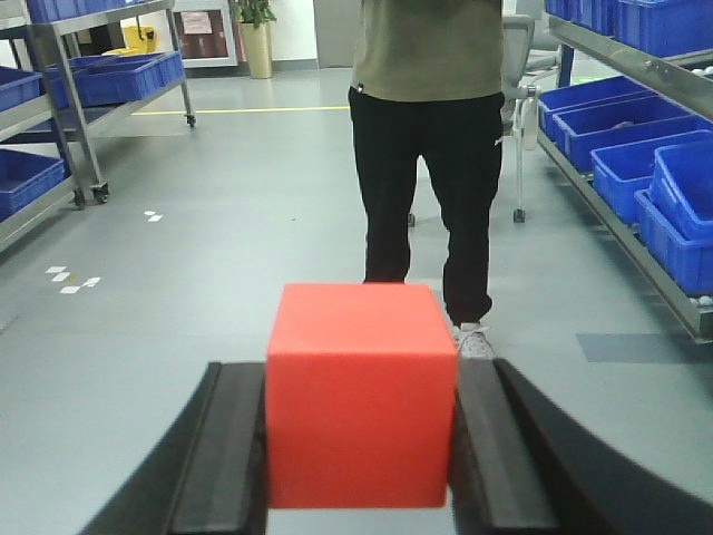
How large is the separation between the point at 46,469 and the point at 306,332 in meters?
1.53

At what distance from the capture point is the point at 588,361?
1.55 meters

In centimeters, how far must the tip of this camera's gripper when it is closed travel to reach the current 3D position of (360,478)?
1.9

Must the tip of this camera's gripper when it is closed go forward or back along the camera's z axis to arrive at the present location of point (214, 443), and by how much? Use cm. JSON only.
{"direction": "back", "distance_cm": 3.1}

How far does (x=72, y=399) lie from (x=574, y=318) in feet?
4.87

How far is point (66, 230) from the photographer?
8.483ft

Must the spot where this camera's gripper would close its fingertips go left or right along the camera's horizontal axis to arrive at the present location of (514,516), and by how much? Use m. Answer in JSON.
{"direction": "right", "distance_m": 0.023}

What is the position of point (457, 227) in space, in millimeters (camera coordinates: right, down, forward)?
(271, -60, 1477)

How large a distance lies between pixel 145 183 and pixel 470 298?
2.16 meters

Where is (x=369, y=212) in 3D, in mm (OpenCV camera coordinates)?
(39, -105, 1526)

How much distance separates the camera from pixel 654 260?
154.5cm

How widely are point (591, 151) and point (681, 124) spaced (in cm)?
30.1

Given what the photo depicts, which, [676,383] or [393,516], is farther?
[676,383]

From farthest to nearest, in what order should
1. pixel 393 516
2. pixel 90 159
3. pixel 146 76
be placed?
pixel 146 76
pixel 90 159
pixel 393 516

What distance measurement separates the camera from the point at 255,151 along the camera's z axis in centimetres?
345.1

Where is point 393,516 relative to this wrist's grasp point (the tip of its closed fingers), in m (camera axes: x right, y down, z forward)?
(0.081, 0.532, 1.063)

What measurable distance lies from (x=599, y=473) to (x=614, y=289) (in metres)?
1.95

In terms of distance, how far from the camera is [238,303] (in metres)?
1.93

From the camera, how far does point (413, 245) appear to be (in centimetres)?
222.2

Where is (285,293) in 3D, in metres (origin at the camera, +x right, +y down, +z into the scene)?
(-0.015, 0.009, 0.117)

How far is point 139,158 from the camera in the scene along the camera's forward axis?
3465mm

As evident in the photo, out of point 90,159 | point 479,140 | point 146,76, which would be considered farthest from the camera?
point 146,76

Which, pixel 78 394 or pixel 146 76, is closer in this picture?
pixel 78 394

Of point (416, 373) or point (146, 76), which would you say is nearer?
point (416, 373)

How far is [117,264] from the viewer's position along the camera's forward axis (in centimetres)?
224.6

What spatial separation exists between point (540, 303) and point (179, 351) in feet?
3.77

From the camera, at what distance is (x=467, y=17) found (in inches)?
46.51
